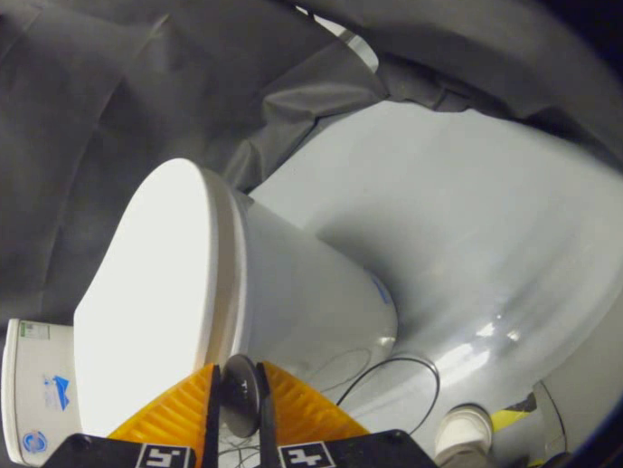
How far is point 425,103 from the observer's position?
50.7 cm

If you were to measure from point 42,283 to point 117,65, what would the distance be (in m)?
0.886

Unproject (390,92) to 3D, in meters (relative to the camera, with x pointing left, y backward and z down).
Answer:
(-0.200, -0.575, -0.364)

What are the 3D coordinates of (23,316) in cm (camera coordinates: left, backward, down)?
(112.7, -68.0, 37.5)

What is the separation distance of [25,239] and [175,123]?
0.640 metres

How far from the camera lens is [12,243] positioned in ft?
1.781

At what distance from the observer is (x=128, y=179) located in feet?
2.363

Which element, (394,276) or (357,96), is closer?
(394,276)

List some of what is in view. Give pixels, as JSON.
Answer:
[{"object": "small round knob", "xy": [240, 392]}, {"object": "toilet bowl", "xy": [319, 301]}, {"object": "toilet lid", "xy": [147, 283]}]

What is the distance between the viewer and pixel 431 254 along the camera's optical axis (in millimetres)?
429

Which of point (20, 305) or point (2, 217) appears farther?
point (20, 305)

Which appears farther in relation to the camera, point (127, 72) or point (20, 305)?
point (20, 305)

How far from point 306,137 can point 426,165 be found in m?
0.373

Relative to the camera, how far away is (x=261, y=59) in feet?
1.947

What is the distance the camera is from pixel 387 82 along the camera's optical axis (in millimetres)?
559

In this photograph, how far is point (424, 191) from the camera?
1.566 ft

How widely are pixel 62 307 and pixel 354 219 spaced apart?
1130 millimetres

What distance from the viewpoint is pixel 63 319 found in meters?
0.828
